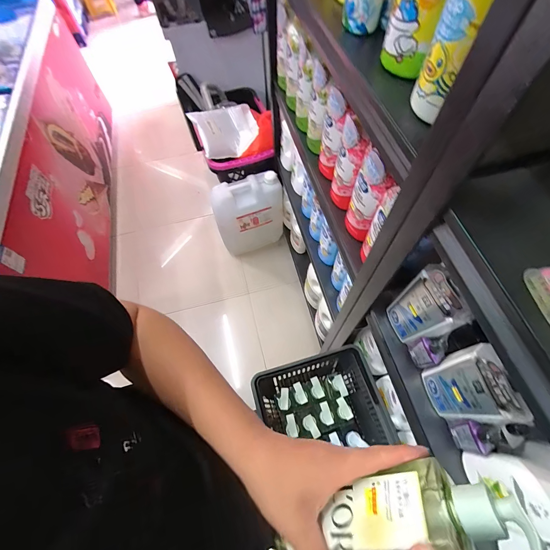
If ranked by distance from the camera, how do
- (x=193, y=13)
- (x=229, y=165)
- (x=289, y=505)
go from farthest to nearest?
(x=193, y=13) > (x=229, y=165) > (x=289, y=505)

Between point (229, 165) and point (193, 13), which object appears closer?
point (229, 165)

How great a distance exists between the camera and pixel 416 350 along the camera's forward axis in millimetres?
561

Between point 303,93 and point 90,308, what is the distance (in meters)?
0.804

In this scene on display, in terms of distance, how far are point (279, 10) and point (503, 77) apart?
0.884 metres

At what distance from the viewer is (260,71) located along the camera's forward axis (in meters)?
1.820

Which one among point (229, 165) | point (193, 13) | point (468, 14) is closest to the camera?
point (468, 14)

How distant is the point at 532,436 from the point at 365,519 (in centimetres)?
38.1

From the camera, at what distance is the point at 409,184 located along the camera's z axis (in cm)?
38.8

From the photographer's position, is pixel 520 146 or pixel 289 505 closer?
pixel 289 505

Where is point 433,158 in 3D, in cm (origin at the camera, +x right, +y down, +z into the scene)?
(18.2, -13.4, 33.4)

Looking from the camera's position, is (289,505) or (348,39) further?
(348,39)

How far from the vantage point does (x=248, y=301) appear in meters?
1.632

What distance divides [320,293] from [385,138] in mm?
784

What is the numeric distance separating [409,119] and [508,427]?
0.498 meters

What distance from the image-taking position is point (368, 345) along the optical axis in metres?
0.821

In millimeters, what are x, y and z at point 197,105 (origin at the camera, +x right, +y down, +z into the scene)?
(-465, -1022, 1750)

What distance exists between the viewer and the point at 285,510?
0.856 ft

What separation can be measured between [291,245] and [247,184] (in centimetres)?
38.8

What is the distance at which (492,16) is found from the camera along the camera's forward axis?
231mm

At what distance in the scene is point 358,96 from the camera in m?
0.579

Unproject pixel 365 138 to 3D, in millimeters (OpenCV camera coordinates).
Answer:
(179, -271, 577)

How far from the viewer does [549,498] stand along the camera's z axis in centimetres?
36.1
